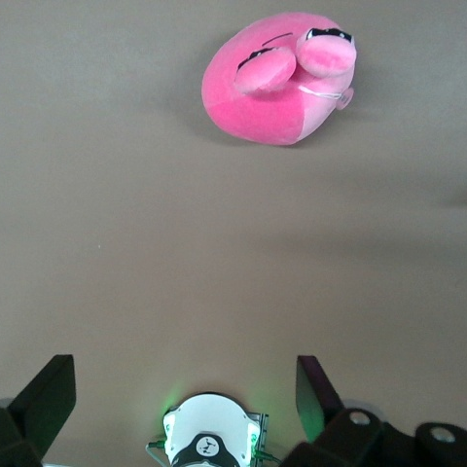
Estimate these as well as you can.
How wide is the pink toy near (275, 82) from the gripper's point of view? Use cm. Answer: about 17.9 centimeters
